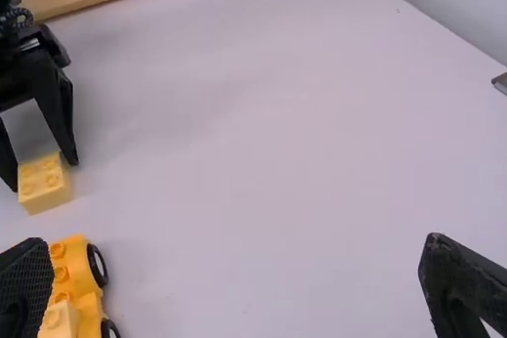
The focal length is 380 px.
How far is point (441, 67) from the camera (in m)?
0.353
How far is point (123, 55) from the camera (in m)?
0.399
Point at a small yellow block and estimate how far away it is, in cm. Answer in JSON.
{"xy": [45, 190], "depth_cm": 27.2}
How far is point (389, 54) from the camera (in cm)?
37.0
